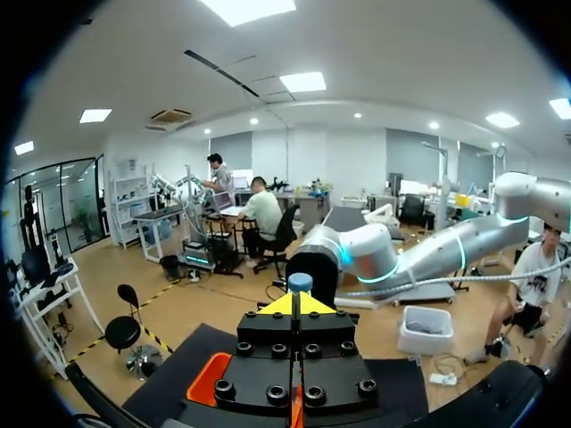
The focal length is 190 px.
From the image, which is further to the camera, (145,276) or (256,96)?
(256,96)

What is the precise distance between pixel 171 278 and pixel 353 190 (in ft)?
14.668

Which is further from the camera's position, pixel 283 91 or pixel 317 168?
pixel 317 168

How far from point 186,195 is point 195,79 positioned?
1.724 m

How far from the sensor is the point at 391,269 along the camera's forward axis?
0.340 m

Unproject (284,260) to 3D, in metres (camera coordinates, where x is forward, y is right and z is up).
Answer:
(2.473, -0.134, -0.505)

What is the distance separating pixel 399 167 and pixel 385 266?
196.96 inches

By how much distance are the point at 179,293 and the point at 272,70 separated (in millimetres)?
2986

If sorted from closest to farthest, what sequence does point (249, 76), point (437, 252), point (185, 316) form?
point (437, 252) → point (185, 316) → point (249, 76)

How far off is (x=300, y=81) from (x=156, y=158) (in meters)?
4.019

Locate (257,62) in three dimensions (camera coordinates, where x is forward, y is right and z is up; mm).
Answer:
(1631, -442, 1913)

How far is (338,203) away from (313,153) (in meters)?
1.476

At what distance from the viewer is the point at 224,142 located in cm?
532.0

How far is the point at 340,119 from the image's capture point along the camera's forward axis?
3.818 meters

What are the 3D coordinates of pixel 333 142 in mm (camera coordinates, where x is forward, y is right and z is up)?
(4559, 1013, 2098)

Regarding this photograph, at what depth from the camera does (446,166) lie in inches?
56.48

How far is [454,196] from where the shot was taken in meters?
3.613

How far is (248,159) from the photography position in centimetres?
525.7

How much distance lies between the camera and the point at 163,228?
3402mm

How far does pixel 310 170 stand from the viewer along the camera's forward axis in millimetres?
4789

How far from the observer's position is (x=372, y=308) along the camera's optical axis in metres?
1.605

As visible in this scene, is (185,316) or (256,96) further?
(256,96)

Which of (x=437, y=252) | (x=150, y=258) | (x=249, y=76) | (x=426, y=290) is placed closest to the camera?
(x=437, y=252)
